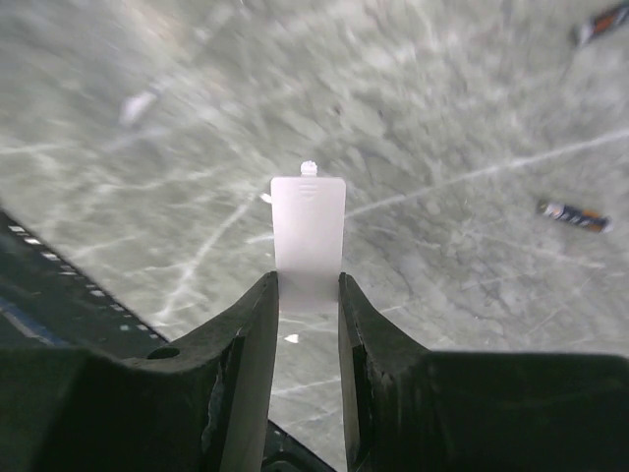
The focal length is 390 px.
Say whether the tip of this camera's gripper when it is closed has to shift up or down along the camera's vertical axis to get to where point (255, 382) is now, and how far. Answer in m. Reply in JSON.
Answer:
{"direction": "down", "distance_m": 0.017}

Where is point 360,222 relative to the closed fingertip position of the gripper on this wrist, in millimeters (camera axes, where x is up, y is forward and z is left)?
(25, 87, -29)

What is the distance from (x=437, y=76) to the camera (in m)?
0.20

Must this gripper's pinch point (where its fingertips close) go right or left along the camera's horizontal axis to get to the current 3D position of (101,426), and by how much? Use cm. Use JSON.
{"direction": "left", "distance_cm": 1.6}

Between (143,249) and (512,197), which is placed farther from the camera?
(143,249)

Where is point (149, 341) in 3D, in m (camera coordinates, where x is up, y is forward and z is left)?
(-0.079, 0.282, 0.126)

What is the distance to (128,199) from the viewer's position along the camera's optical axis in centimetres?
23.5

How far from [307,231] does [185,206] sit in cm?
12.8

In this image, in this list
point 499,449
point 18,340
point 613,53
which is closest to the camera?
point 499,449

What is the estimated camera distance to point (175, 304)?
268 millimetres

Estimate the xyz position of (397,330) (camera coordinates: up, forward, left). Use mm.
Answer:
(-22, 89, -17)

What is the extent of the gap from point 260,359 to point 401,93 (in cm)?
15.9

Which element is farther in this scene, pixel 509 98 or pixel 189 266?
pixel 189 266

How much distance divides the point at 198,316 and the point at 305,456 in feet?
0.55

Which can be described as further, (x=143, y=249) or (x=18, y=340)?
(x=18, y=340)

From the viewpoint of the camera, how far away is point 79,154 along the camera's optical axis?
0.22 meters

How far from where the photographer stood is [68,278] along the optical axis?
10.28 inches

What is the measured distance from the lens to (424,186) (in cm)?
22.5

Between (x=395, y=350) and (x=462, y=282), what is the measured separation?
0.19m

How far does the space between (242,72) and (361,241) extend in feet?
0.39

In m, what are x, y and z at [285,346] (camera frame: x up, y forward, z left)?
(-0.082, 0.281, 0.026)

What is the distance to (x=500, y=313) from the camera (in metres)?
0.26

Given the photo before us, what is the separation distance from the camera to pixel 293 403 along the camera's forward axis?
306 millimetres

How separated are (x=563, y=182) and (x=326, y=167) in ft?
0.45

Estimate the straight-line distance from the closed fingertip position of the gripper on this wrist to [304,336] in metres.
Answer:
0.14

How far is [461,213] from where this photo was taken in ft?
0.76

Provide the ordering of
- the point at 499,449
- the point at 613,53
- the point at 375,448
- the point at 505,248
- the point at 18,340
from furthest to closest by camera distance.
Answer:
the point at 18,340 → the point at 505,248 → the point at 613,53 → the point at 375,448 → the point at 499,449
